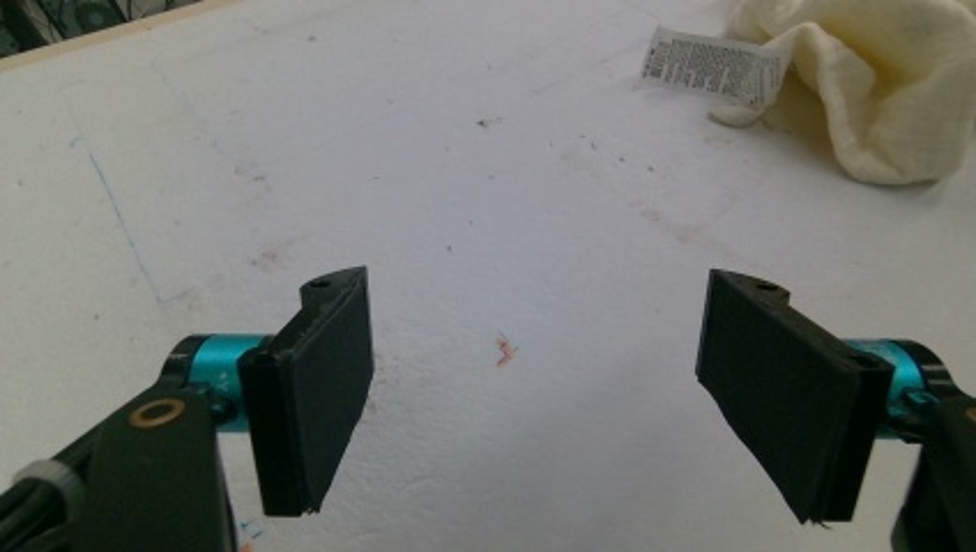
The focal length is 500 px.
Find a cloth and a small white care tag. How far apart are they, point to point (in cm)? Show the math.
Cloth: pixel (882, 51), depth ≈ 22.3 cm
Small white care tag: pixel (730, 70), depth ≈ 26.4 cm
Gap across the image ≈ 4.9 cm
Depth gap = 26.4 − 22.3 = 4.1 cm
Straight-line distance = √(gap across the image² + depth gap²) = √(4.9² + 4.1²) = 6.4 cm
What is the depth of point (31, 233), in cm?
22.1
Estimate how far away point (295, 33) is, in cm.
33.7
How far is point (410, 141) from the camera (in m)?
0.256
